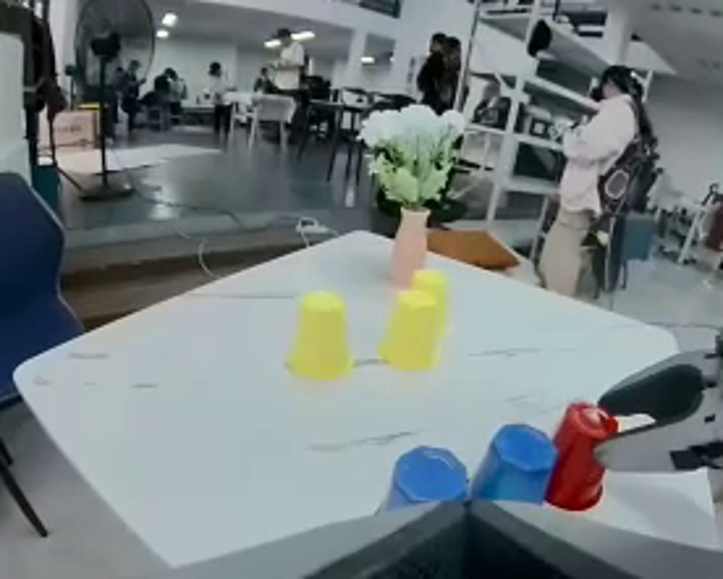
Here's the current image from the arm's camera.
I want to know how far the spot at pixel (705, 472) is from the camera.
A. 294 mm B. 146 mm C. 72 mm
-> A
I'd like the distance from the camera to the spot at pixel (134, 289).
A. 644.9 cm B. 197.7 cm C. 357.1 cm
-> B
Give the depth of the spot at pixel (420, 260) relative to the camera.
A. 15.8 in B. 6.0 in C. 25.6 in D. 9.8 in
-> C
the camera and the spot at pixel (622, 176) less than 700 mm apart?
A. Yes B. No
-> B
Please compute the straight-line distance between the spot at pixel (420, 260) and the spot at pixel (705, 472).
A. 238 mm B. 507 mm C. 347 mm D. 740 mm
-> B
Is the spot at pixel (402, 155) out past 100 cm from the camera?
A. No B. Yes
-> A
